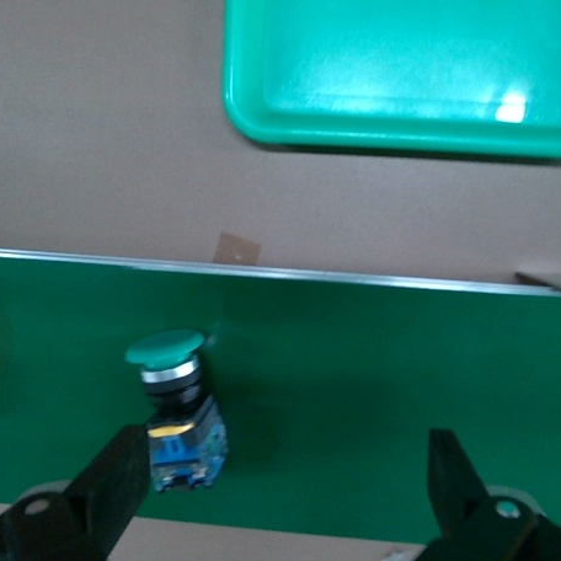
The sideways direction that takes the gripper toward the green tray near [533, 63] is right.
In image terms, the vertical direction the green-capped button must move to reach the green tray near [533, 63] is up.
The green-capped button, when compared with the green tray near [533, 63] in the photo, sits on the left.
